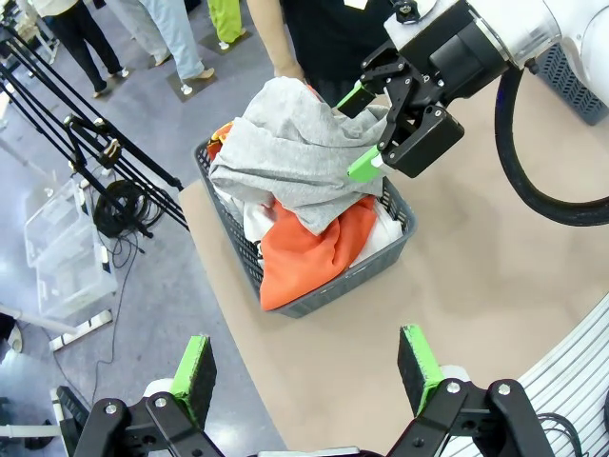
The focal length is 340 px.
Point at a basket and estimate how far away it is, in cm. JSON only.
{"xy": [401, 211], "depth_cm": 43.1}
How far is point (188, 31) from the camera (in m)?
1.720
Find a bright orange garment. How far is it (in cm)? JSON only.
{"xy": [303, 261], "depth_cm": 38.7}
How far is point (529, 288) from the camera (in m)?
0.461
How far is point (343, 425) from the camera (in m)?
0.442
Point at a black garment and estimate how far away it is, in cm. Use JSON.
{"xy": [74, 28], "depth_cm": 174.3}
